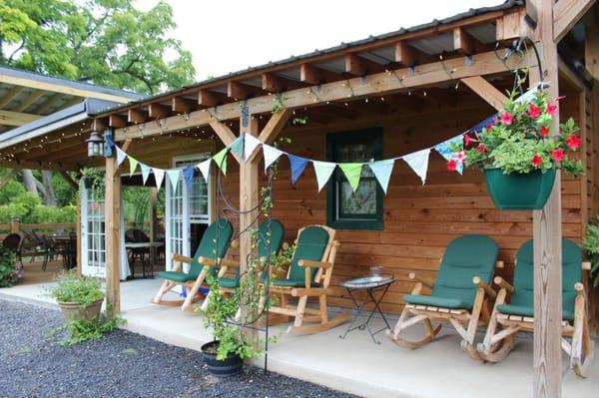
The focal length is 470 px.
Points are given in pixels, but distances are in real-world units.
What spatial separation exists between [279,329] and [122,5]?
18919 mm

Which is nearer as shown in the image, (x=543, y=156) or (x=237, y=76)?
(x=543, y=156)

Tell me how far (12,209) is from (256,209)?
12656 mm

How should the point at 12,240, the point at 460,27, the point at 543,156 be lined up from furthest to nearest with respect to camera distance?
the point at 12,240
the point at 460,27
the point at 543,156

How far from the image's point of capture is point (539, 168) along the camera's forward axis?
6.91 ft

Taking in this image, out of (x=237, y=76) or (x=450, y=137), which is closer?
(x=237, y=76)

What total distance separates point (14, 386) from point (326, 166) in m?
2.82

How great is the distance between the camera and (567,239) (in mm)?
3621

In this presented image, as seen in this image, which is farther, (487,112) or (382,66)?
(487,112)

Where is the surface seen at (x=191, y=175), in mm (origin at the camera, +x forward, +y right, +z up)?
(4180, -956, 212)

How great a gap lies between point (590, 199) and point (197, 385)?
342 centimetres

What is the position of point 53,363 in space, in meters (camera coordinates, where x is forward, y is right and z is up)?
(4.01, -2.08, -1.39)

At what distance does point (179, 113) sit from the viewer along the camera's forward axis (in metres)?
4.67

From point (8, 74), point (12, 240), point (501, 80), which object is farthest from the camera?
point (12, 240)

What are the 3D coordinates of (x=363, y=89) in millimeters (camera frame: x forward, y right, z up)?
(3234, 440, 750)

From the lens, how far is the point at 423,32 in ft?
8.85

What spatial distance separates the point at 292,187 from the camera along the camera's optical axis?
5703 mm

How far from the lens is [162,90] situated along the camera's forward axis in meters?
21.1

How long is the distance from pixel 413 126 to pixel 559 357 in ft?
9.09

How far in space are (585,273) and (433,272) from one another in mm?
1251

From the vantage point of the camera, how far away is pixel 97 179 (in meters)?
6.34

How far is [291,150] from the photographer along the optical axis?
571 centimetres

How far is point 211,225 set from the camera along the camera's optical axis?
595cm
